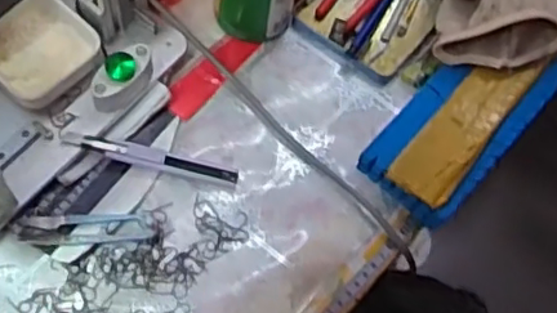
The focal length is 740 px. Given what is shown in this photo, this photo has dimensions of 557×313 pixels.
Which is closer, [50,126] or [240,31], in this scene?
[50,126]

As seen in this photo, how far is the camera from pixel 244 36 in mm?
611

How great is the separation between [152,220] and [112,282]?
53mm

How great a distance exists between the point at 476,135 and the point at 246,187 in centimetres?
17.5

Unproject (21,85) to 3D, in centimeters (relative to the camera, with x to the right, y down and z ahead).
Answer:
(-19.4, -5.4, 54.6)

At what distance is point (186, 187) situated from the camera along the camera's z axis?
565 millimetres

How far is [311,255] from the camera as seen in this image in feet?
1.817

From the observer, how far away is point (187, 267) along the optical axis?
54.0 centimetres

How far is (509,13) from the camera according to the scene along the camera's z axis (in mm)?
561

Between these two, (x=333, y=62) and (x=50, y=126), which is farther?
(x=333, y=62)

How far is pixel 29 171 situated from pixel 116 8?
145mm

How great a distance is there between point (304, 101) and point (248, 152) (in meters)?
0.065

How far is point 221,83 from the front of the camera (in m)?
0.601

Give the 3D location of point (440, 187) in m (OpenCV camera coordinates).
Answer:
(0.116, 0.022, 0.547)

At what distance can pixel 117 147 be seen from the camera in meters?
0.556

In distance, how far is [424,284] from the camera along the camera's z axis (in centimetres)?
70.4

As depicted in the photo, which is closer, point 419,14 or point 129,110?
point 129,110

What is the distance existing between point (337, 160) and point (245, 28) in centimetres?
13.3

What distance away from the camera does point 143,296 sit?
1.733ft

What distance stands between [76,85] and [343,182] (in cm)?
21.8

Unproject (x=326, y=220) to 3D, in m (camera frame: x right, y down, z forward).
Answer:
(0.036, 0.049, 0.567)
